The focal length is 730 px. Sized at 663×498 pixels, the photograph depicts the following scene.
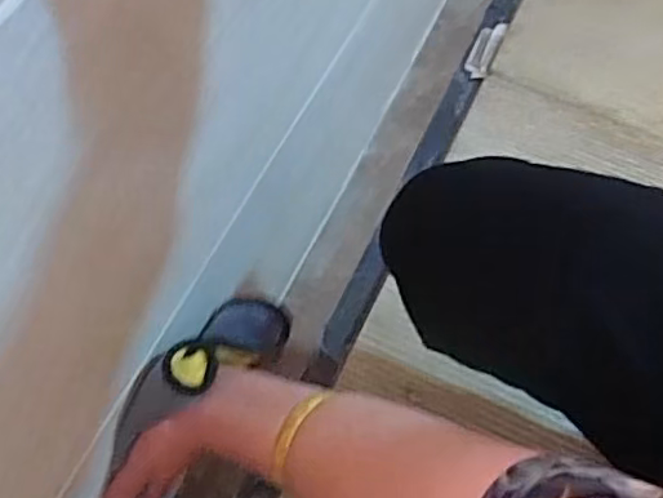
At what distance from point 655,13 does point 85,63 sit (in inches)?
36.50

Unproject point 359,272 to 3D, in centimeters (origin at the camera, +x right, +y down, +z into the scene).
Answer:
(3.2, 2.8, 84.6)

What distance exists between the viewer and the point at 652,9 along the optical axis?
1.006 m

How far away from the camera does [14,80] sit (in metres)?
0.261

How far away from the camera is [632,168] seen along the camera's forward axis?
2.952 ft

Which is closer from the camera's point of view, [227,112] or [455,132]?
[227,112]

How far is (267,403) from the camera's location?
465 mm

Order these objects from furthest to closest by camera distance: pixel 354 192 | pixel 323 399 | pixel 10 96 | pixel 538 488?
pixel 354 192 > pixel 323 399 > pixel 538 488 > pixel 10 96

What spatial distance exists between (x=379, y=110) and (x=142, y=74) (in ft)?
1.998

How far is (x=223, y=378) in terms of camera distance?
1.641ft

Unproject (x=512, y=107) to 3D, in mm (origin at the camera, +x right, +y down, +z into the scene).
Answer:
(232, -181, 934)

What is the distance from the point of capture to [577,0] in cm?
101.6

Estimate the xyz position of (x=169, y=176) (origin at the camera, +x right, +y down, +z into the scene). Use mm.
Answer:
(-94, -42, 423)

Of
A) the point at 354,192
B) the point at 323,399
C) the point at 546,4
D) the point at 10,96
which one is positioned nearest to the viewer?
the point at 10,96

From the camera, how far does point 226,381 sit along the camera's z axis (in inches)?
19.58

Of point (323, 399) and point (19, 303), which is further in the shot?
point (323, 399)

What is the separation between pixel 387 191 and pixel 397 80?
153mm

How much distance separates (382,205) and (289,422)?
483 mm

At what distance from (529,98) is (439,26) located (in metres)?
0.170

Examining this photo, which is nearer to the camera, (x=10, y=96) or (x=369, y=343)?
(x=10, y=96)

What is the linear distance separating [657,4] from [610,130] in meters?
0.227

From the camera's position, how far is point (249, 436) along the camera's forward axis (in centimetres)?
45.7

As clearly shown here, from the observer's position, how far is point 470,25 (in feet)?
3.324
